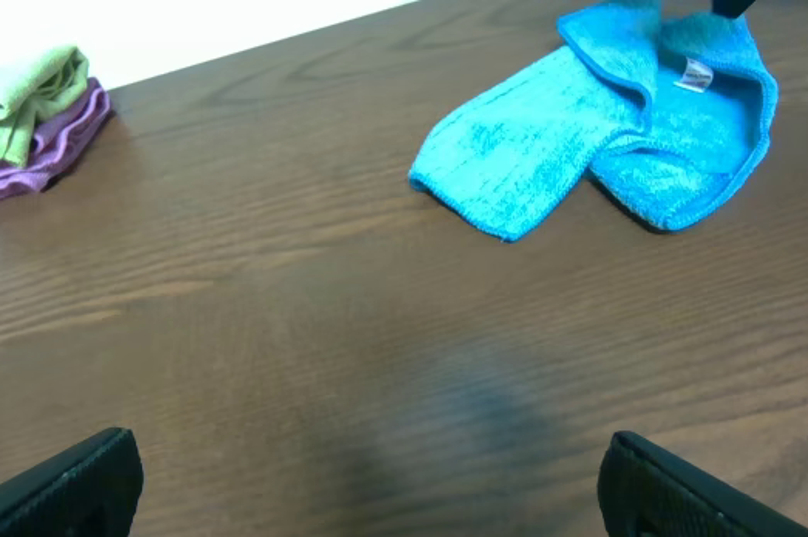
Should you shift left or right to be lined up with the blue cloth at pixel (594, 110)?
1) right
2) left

1) right

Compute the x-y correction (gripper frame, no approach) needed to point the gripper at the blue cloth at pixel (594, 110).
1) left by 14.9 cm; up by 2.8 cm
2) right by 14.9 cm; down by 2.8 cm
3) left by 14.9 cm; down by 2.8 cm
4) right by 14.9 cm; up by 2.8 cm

4) right by 14.9 cm; up by 2.8 cm

